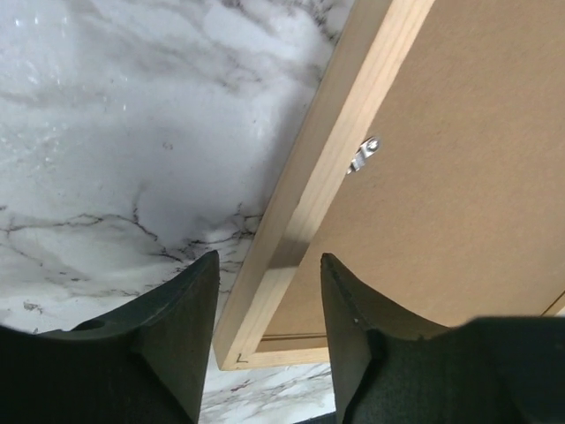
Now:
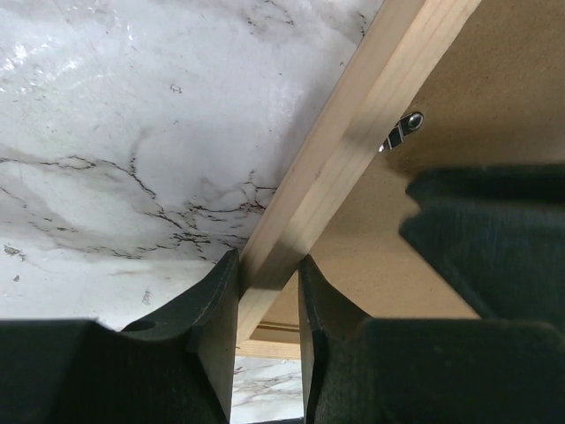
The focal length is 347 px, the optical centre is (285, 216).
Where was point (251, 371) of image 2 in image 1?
[258, 382]
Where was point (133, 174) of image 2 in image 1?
[136, 222]
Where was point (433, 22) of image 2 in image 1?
[374, 71]
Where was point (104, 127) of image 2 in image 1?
[108, 186]
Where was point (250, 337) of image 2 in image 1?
[256, 350]
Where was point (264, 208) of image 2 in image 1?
[254, 232]
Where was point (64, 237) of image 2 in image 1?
[78, 286]
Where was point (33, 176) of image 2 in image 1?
[47, 237]
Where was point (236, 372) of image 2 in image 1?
[243, 384]
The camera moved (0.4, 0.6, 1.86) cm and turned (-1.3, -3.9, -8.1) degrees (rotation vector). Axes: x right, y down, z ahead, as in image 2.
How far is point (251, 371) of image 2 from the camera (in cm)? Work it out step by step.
In image 1: (258, 382)
Lens distortion: small
Without the rotation = (258, 382) rotated by (1.3, 3.9, 8.1) degrees = (260, 368)
Disparity in x = 260 - 251 = 9 px, too small to triangulate
Estimated depth ~ 21.8 cm
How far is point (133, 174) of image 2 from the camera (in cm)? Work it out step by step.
In image 1: (136, 222)
Lens distortion: small
Without the rotation = (136, 222) rotated by (1.3, 3.9, 8.1) degrees = (164, 195)
Disparity in x = 164 - 133 = 31 px
Pixels from centre = 164 - 285 = -121 px
Depth = (focal length * move right - pixels from centre * move ahead) / disparity = (347 * 0.4 - (-121) * 1.86) / 31 = (138.8 - (-225.06)) / 31 = 363.86 / 31 = 11.7 cm
